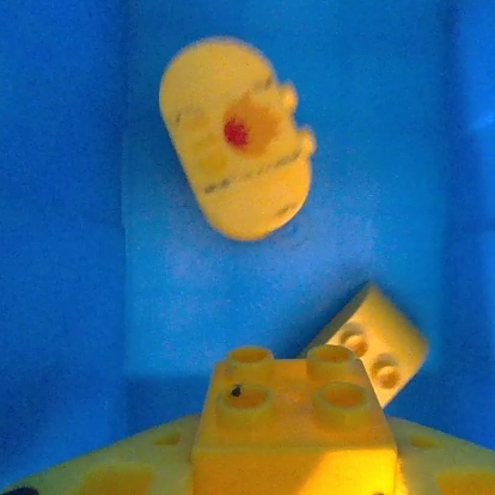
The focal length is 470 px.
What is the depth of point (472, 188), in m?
0.173
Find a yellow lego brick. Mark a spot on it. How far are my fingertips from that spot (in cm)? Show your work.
Where the fingertips would meet: at (294, 442), depth: about 9.3 cm
Yellow lego brick: at (294, 451), depth: about 6.9 cm
Forward = object depth - fingertip depth = 6.9 - 9.3 = -2.4 cm
Right of the fingertips: about 0.0 cm
Down from the fingertips: about -0.8 cm
Straight-line distance = sqrt(forward^2 + right^2 + down^2) = sqrt((-2.4)^2 + 0.0^2 + (-0.8)^2) = 2.5 cm
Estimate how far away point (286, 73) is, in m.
0.181
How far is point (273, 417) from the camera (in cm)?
7.7
